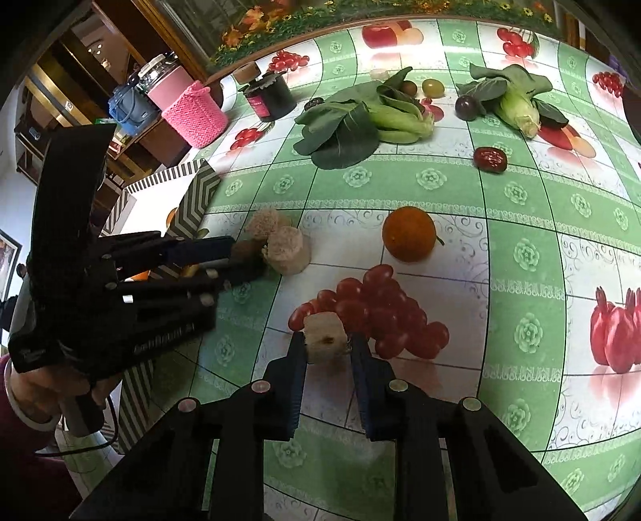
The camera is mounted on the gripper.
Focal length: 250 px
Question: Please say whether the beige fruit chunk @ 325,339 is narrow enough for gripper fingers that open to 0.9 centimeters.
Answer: Nope.

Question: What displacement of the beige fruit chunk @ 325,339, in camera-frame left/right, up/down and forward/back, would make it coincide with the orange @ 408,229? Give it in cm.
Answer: 4.3 right, 5.3 up, 1.1 forward

